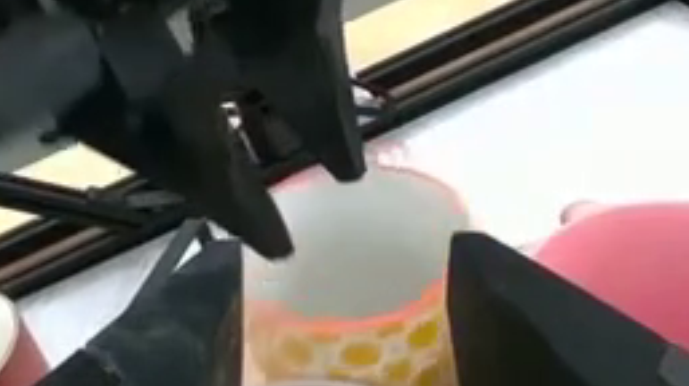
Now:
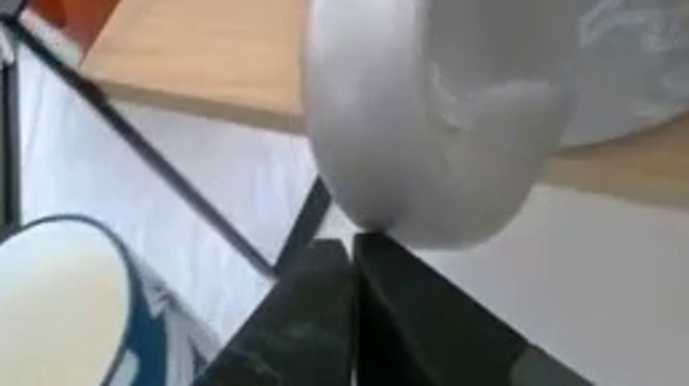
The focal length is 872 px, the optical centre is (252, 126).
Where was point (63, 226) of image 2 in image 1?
out of view
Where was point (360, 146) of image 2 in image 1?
out of view
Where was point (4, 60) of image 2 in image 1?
out of view
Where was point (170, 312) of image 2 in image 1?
out of view
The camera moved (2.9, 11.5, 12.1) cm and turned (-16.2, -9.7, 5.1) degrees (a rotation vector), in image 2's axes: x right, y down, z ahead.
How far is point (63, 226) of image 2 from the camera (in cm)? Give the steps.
Match in image 1: out of view, so can't triangulate
Depth by eye: about 28.8 cm
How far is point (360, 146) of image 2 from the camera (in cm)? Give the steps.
Match in image 1: out of view, so can't triangulate
Depth by eye: about 10.6 cm
